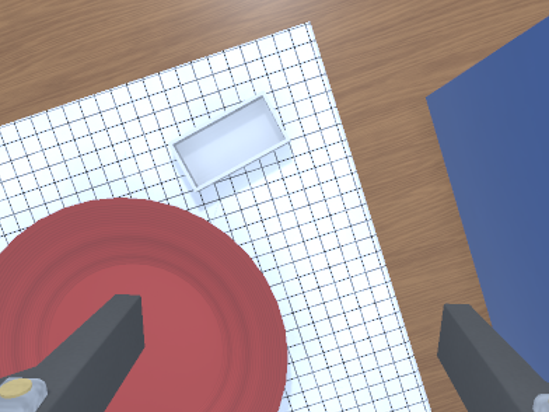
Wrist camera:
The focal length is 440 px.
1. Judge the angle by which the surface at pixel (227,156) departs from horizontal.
0°
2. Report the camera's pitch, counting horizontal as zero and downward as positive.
87°
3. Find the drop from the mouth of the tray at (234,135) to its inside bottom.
8 mm
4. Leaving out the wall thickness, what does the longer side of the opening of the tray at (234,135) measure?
62 mm
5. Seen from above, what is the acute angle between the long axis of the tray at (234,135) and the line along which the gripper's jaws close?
30°
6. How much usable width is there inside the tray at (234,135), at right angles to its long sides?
30 mm
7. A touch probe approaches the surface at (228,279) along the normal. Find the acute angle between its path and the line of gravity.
19°
